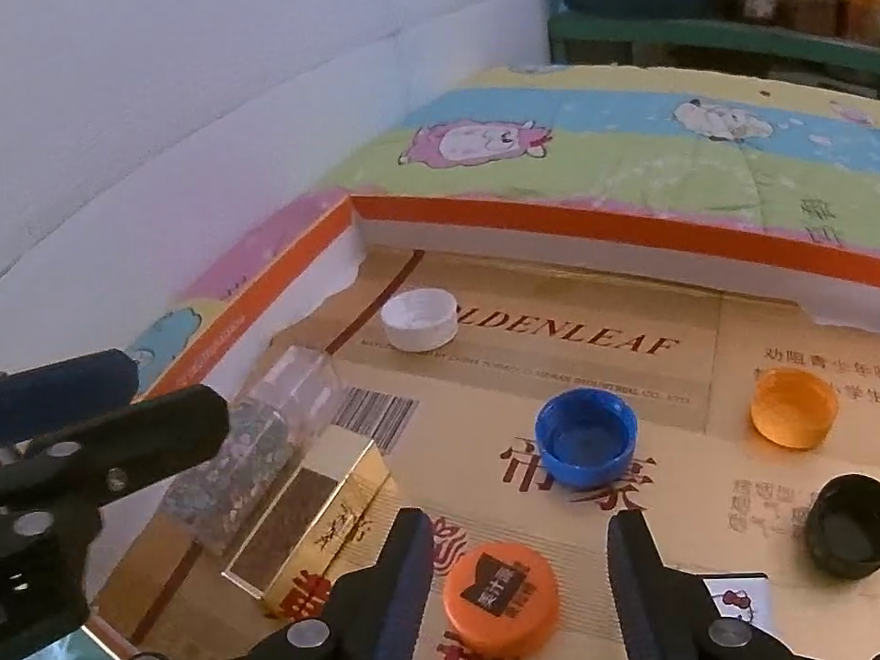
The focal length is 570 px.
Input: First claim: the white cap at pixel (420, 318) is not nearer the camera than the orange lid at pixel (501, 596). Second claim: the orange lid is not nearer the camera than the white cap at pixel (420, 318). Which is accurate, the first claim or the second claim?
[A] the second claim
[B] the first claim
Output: B
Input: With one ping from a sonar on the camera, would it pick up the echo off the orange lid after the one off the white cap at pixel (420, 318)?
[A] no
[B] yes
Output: A
